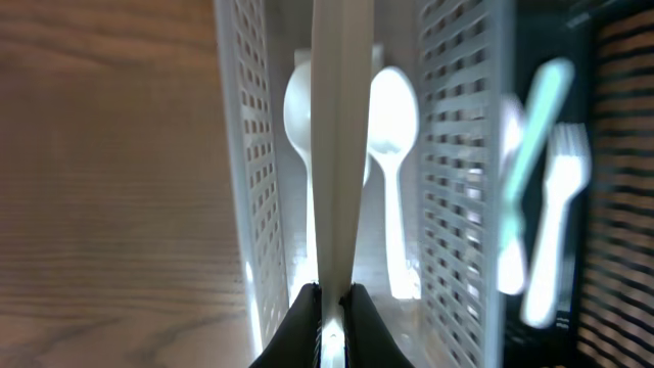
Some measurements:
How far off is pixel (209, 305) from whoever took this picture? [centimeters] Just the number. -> 25.2
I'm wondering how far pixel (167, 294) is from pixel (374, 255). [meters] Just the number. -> 0.160
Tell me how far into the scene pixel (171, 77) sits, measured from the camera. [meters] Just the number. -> 0.225
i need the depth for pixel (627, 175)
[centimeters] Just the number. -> 21.4
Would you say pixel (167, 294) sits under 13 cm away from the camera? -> no
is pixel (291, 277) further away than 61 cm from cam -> no
